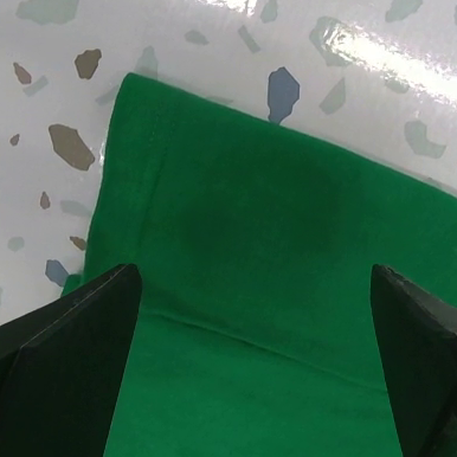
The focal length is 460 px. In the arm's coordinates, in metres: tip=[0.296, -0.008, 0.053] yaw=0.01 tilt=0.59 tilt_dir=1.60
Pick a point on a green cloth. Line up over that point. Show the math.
Green cloth: pixel (253, 224)
Where the gripper would land: (258, 233)
Error right in the image: about -0.001 m
Error up in the image: about 0.004 m
Image right, in the arm's axes = (cos(yaw), sin(yaw)) = (cos(0.01), sin(0.01)) = (1.000, 0.010)
Image up, in the arm's axes = (-sin(yaw), cos(yaw)) = (-0.010, 1.000)
Move = error right * image right + error up * image up = -0.001 * (1.000, 0.010) + 0.004 * (-0.010, 1.000) = (-0.001, 0.004) m
Target = tip + move = (0.296, -0.008) + (-0.001, 0.004) = (0.295, -0.004) m
Length of the move = sqrt((-0.001)^2 + 0.004^2) = 0.004 m
Lined up to begin with (within 0.02 m)? 0.004 < 0.02, so yes
